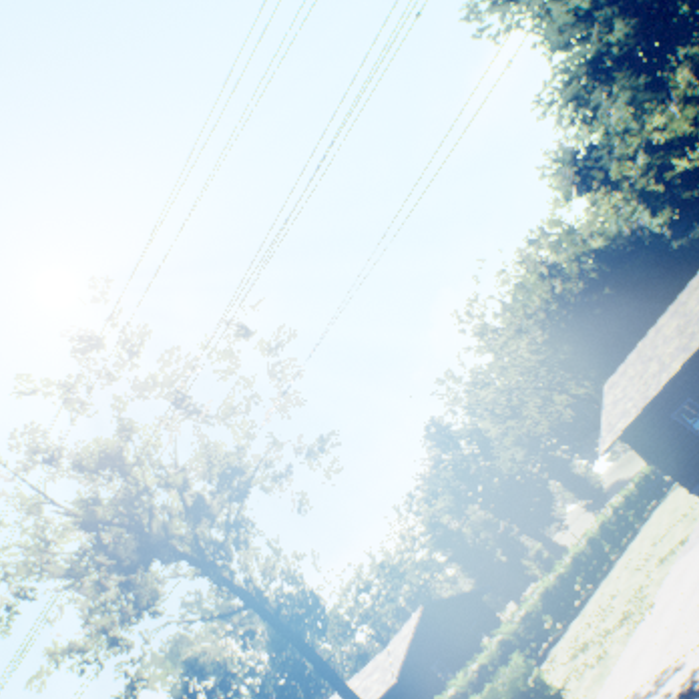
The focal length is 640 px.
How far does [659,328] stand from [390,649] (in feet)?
91.2

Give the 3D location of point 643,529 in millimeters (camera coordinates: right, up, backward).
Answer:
(19169, -12050, -42315)

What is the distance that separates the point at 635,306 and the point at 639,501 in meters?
15.4

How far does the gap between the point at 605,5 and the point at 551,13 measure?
3.27 meters

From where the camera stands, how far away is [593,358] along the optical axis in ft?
165

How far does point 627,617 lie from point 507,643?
43.3 feet

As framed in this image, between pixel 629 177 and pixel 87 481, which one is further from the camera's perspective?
pixel 629 177

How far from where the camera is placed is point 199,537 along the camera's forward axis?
28.1 meters

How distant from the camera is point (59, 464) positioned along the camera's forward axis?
24.6m

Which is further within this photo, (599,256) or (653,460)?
(599,256)

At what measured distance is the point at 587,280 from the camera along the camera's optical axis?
178 feet

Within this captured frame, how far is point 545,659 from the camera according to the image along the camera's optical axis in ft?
102

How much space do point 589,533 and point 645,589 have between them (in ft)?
70.0

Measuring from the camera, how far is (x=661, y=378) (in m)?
25.5

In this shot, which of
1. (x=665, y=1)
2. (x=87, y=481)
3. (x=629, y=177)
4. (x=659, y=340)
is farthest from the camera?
(x=629, y=177)

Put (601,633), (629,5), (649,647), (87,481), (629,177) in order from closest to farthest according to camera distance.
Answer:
(649,647) → (601,633) → (87,481) → (629,5) → (629,177)

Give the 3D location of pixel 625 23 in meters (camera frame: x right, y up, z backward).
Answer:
(16.41, 19.26, -41.45)

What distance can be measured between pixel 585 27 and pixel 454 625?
42094 millimetres

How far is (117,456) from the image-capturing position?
77.6 feet

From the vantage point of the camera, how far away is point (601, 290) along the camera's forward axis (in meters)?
52.4

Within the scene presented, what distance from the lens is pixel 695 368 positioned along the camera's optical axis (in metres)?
25.4

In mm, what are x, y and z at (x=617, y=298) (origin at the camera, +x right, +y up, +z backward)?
(20380, 3559, -50989)
